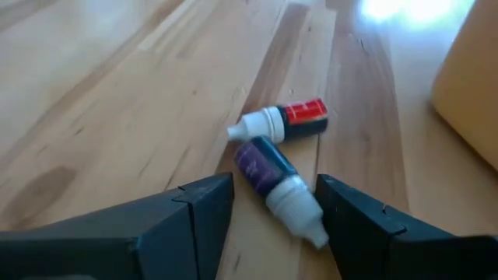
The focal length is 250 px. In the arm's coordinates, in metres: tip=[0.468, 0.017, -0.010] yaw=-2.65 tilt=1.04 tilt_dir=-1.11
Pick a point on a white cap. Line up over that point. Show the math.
White cap: at (291, 201)
Where the gripper would land: (277, 183)
Error right in the image: about 0.003 m
Error up in the image: about -0.012 m
Image right, in the arm's axes = (cos(yaw), sin(yaw)) = (cos(-2.65), sin(-2.65)) = (-0.882, -0.472)
Image up, in the arm's axes = (-sin(yaw), cos(yaw)) = (0.472, -0.882)
Move = error right * image right + error up * image up = 0.003 * (-0.882, -0.472) + (-0.012) * (0.472, -0.882) = (-0.008, 0.009) m
Goal = tip + move = (0.468, 0.017) + (-0.008, 0.009) = (0.460, 0.026) m
Distance to move = sqrt((-0.008)^2 + 0.009^2) = 0.012 m
Lined up before moving (within 0.02 m)? 0.012 < 0.02, so yes
